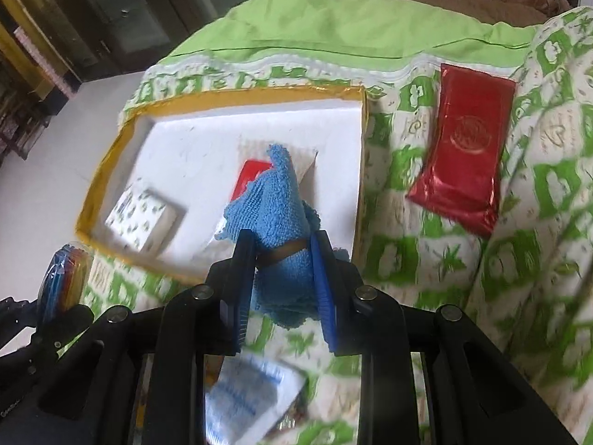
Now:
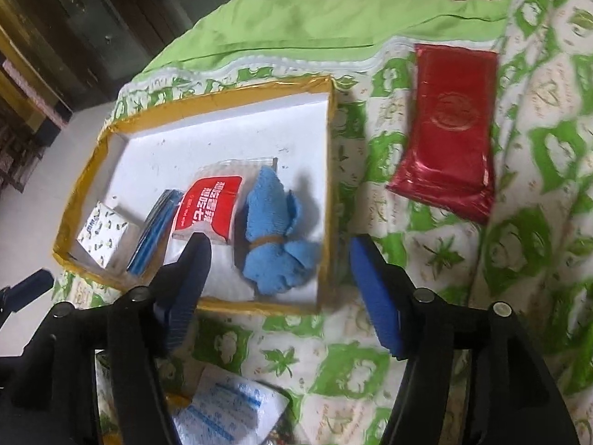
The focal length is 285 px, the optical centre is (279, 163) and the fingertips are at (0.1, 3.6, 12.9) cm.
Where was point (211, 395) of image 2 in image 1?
[236, 373]
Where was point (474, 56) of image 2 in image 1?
[493, 82]
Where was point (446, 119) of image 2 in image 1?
[463, 141]
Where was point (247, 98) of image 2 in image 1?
[281, 97]
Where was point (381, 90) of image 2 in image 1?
[407, 105]
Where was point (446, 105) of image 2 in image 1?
[464, 128]
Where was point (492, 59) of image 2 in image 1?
[510, 87]
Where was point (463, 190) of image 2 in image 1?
[471, 206]
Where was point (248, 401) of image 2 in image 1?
[269, 379]
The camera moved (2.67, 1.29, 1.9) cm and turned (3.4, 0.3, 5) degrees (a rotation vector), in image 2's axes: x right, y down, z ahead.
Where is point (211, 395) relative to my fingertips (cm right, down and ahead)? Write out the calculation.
In image 1: (236, 373)
Lens distortion: too large to triangulate
Estimated depth ~ 14.6 cm
Right of the camera ~ -4.8 cm
Down from the camera ~ 16.3 cm
From the fingertips = (right, down, depth) - fingertips = (-4.8, 16.3, 14.6) - (0.1, 3.6, 12.9) = (-4.9, 12.7, 1.7) cm
Would the fingertips close on that exact spot? no
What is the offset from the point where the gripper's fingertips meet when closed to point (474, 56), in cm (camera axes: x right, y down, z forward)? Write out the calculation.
In image 1: (493, 82)
Lens distortion: significant, but it mostly cancels in the depth
Without the rotation = (493, 82) rotated by (-3.4, -0.3, -5) degrees = (480, 82)
Disparity in y = 82 - 56 = 26 px
Pixels from centre = 82 - 163 = -81 px
Depth = (focal length * move down - pixels from centre * move ahead) / disparity = (285 * 1.29 - (-81) * 1.9) / 26 = (367.65 - (-153.9)) / 26 = 521.55 / 26 = 20.1 cm
Right of the camera ~ 17.7 cm
Down from the camera ~ -9.7 cm
From the fingertips = (right, down, depth) - fingertips = (17.7, -9.7, 20.1) - (0.1, 3.6, 12.9) = (17.6, -13.3, 7.2) cm
Would the fingertips close on that exact spot? no
